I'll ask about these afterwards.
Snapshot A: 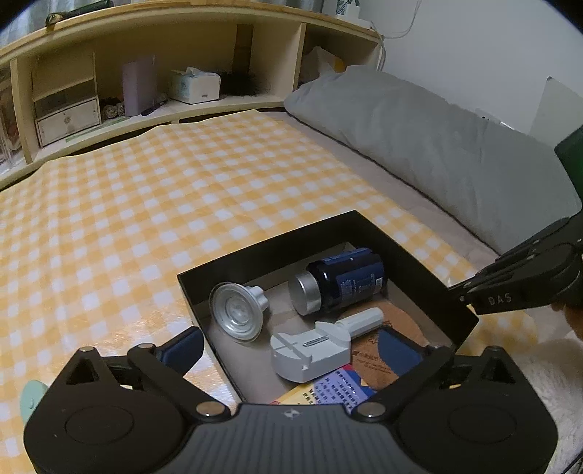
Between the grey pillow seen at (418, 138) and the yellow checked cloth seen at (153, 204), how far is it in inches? 19.2 inches
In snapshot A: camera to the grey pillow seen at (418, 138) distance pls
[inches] 17.8 inches
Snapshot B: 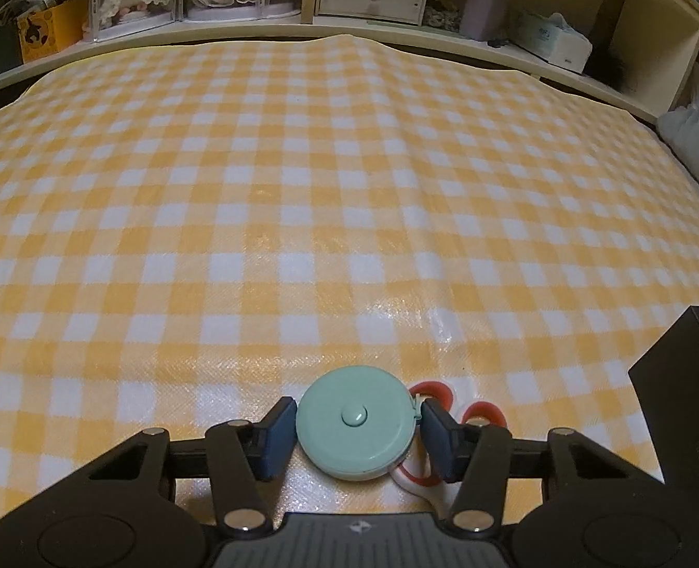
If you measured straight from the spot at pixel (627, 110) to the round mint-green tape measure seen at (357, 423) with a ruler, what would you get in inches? 28.1 inches
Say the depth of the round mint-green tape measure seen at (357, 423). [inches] 5.7 inches
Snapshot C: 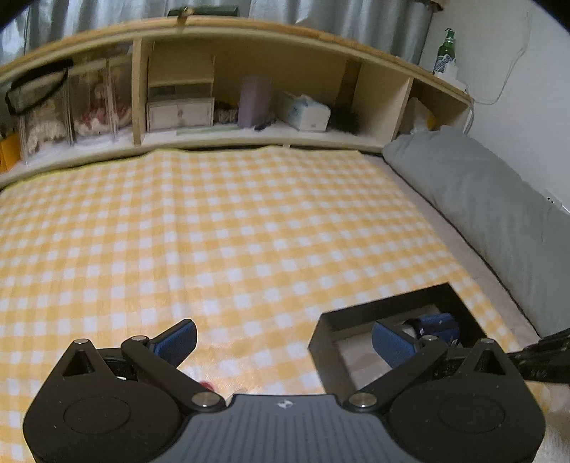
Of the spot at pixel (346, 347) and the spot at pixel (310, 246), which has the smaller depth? The spot at pixel (346, 347)
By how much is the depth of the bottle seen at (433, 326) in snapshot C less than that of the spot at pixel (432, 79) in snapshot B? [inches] 5.3 inches
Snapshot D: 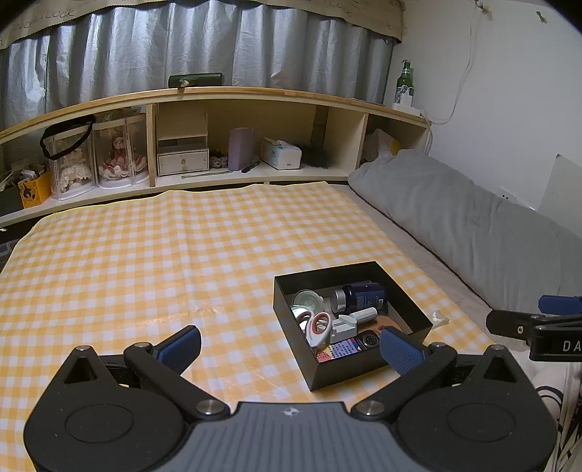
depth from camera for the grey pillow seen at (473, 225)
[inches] 23.7 inches
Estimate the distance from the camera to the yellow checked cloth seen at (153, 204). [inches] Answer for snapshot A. 13.4 inches
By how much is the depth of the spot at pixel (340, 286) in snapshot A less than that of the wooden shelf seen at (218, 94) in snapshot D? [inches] 14.5 inches
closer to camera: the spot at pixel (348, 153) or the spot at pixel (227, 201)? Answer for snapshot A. The spot at pixel (227, 201)
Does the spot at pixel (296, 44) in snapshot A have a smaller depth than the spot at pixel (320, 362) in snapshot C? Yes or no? No
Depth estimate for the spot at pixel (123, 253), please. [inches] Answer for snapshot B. 7.7 inches
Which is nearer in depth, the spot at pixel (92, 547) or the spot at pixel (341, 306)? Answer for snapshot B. The spot at pixel (92, 547)
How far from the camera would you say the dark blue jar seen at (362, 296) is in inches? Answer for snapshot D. 17.2 inches
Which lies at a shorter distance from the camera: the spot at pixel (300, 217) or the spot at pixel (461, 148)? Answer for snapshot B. The spot at pixel (300, 217)
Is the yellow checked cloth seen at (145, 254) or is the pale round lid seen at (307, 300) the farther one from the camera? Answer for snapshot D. The yellow checked cloth
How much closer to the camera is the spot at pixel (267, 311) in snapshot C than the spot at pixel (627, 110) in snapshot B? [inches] 7.7 inches
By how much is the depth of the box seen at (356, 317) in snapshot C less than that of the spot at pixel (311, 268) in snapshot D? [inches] 10.7 inches
